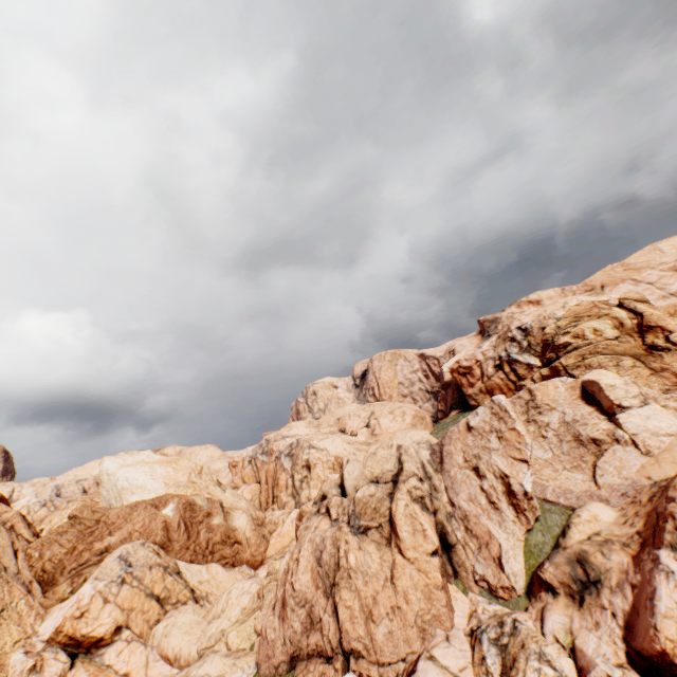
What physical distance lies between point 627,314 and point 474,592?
681 inches

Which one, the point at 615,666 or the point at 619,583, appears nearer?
the point at 615,666

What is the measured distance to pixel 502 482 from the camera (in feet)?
54.0

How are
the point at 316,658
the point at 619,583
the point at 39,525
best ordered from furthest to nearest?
the point at 39,525
the point at 316,658
the point at 619,583

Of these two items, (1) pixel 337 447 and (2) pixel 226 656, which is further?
(1) pixel 337 447

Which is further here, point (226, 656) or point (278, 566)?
point (278, 566)

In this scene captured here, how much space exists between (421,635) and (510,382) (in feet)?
200

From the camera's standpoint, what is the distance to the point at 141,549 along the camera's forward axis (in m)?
33.3

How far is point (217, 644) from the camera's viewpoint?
2348 cm

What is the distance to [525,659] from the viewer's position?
11.1 metres

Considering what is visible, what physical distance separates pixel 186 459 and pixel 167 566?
20355mm

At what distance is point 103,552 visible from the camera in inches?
1337

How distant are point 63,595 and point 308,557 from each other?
91.3ft

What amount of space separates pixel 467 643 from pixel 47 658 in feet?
102

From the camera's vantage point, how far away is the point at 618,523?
13.1 meters

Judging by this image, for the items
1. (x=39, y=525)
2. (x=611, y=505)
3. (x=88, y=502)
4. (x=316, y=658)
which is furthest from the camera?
(x=39, y=525)

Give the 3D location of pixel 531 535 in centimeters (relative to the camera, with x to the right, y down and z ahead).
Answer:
(870, 889, 1526)

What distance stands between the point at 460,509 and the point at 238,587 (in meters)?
22.5

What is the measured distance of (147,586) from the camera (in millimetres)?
30656

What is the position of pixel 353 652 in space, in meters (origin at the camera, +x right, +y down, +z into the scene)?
(0.70, 14.22, 15.34)

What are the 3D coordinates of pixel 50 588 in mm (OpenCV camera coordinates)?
(-27010, 23442, 31719)

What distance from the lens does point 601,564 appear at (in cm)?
1198

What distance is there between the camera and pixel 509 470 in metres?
16.3
